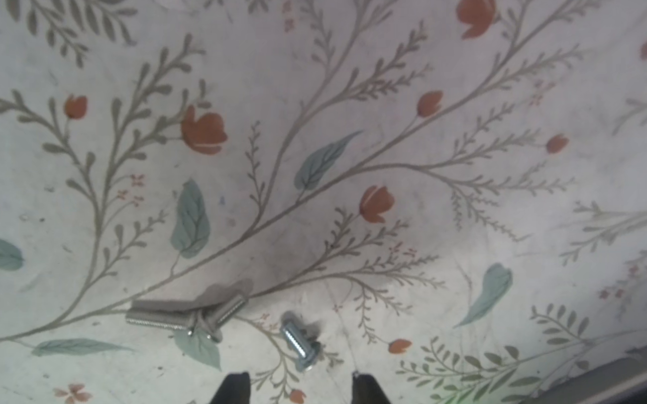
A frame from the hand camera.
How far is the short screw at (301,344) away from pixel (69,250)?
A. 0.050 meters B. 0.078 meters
B.
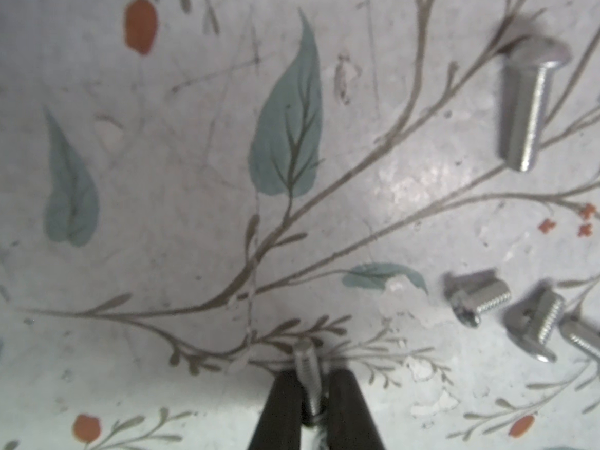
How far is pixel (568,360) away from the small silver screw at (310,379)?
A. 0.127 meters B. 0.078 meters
B.
